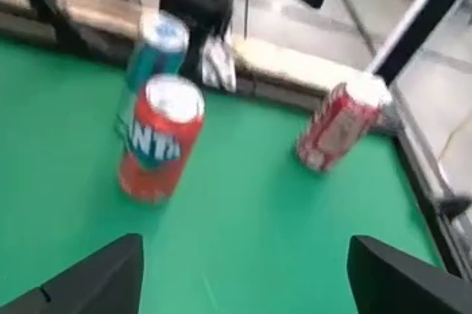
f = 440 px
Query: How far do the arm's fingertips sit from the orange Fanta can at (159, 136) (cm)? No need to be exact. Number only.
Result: 29
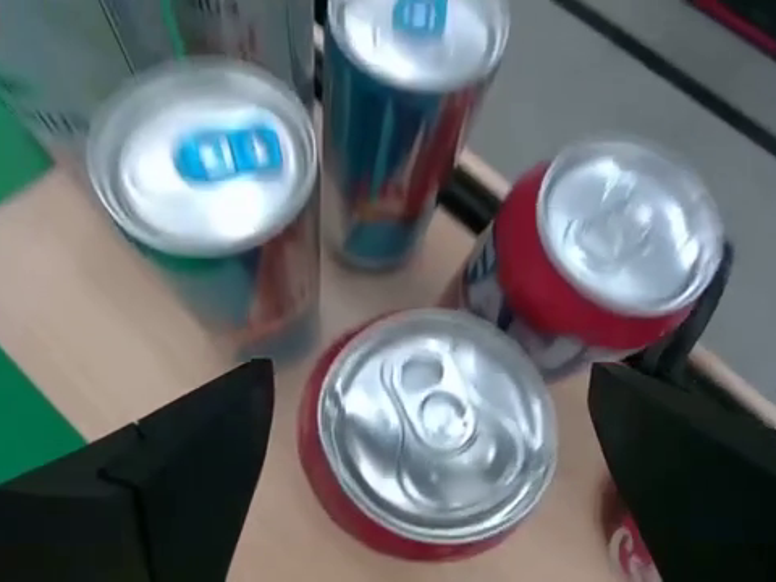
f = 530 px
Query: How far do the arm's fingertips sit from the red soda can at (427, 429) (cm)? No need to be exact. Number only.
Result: 1
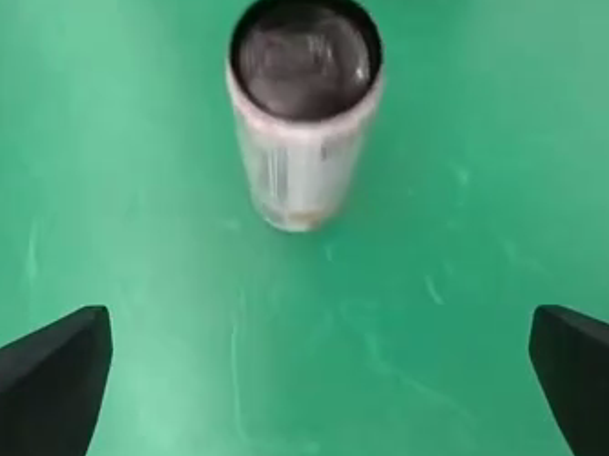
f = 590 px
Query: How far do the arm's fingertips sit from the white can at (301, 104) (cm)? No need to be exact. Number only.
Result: 12
